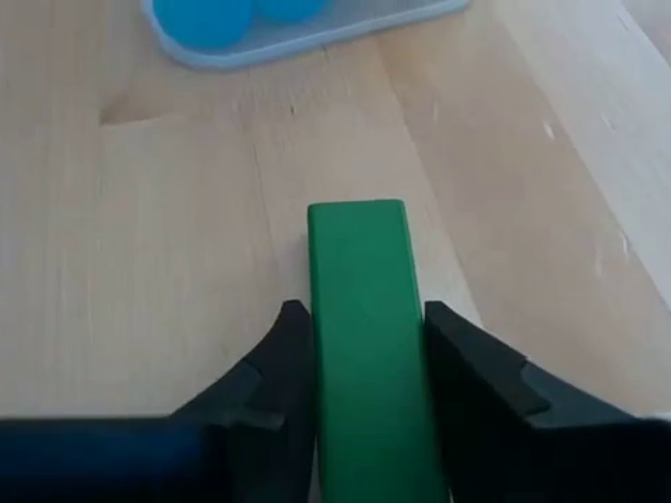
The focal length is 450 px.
Find the depth of point (659, 207). A rough figure will do.
Answer: 115 mm
Find the depth of point (379, 368). A rough figure will do.
Answer: 87 mm
Find the depth of point (56, 289). A rough figure will do.
Answer: 105 mm
Find the depth of point (189, 90). A rough figure will do.
Answer: 131 mm
Find the depth of point (621, 111). A rough figure will do.
Answer: 129 mm
Find the depth of point (357, 194). A rough figure will do.
Answer: 117 mm
At what distance from the camera does point (182, 45) appear? A rough figure will do.
Answer: 137 mm
How far from point (189, 90) is point (379, 368)? A rough figure will do.
Answer: 97 mm
